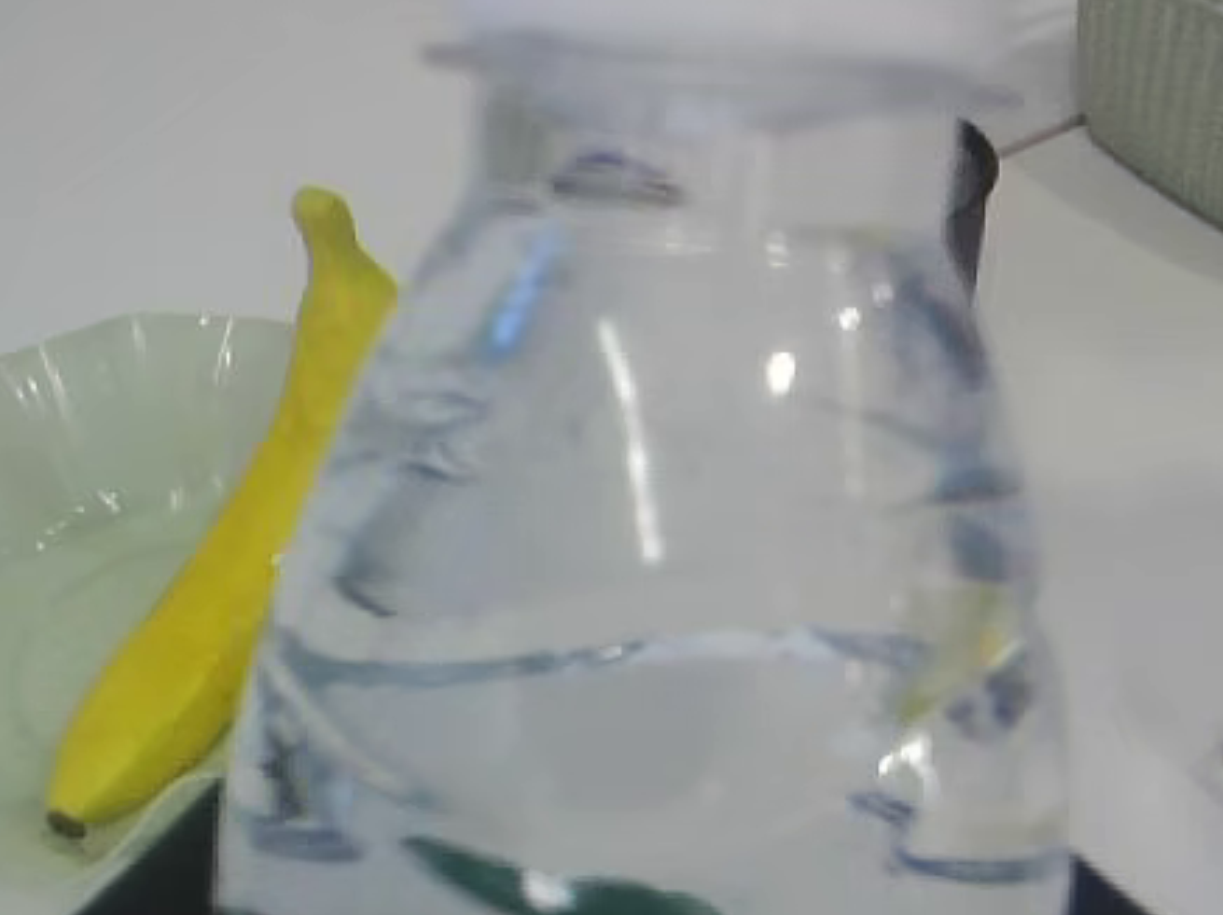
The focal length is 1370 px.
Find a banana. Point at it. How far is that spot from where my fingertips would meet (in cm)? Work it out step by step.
Where the fingertips would meet: pixel (605, 847), depth ≈ 12.0 cm
Banana: pixel (158, 712), depth ≈ 39.3 cm
Forward = object depth − fingertip depth = 39.3 − 12.0 = 27.3 cm
Right of the fingertips ≈ -12.2 cm
Down from the fingertips ≈ 3.3 cm
Distance = √(forward² + right² + down²) = √(27.3² + (-12.2)² + 3.3²) = 30.1 cm
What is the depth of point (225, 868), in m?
0.096
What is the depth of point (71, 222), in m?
0.630
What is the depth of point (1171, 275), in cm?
54.2
